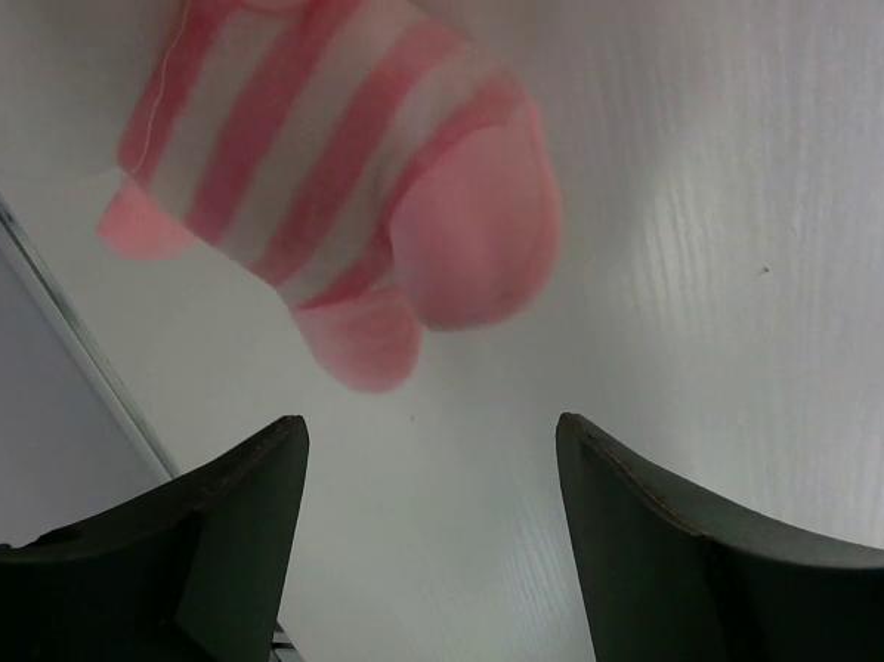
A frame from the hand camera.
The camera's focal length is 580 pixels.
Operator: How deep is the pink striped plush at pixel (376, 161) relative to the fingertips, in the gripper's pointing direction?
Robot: 23 mm
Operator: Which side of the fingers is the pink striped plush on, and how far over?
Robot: left: 11 mm
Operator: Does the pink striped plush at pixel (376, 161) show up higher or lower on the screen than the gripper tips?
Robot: higher
